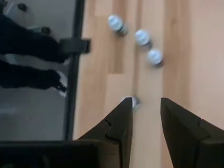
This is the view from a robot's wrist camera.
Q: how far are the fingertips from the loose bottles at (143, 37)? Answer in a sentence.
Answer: The gap is 13.1 centimeters.
